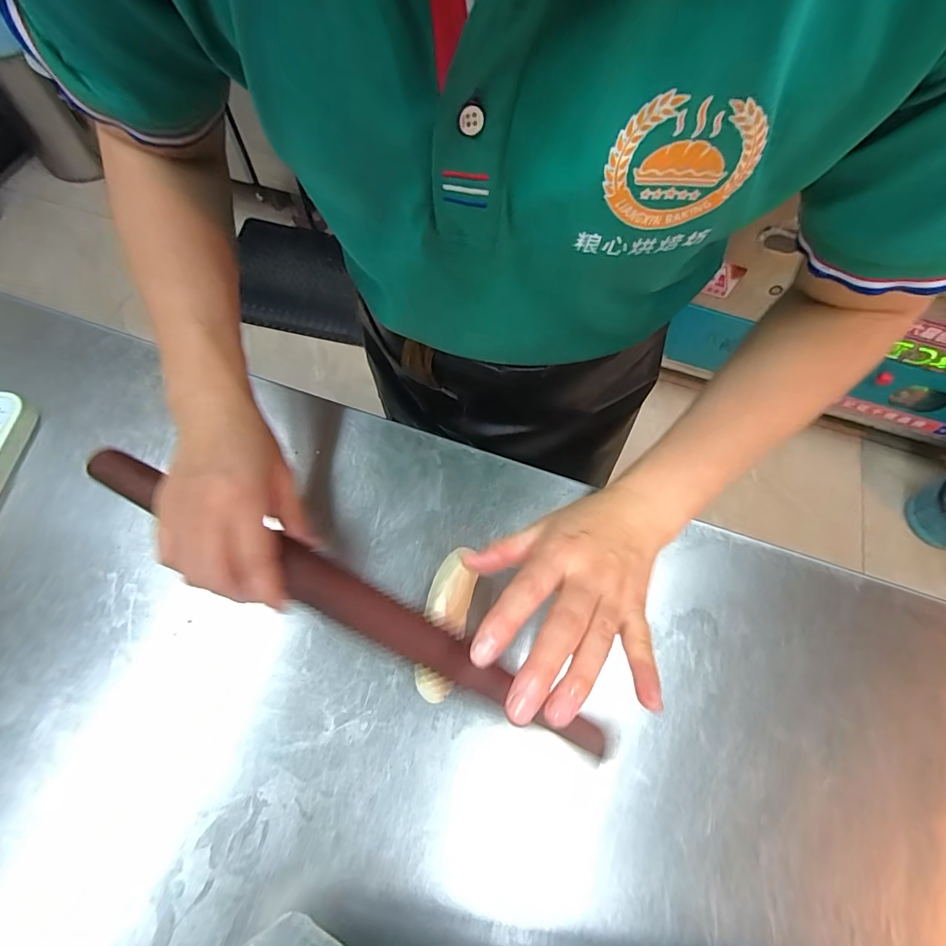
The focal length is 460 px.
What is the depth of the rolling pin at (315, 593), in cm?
29.0
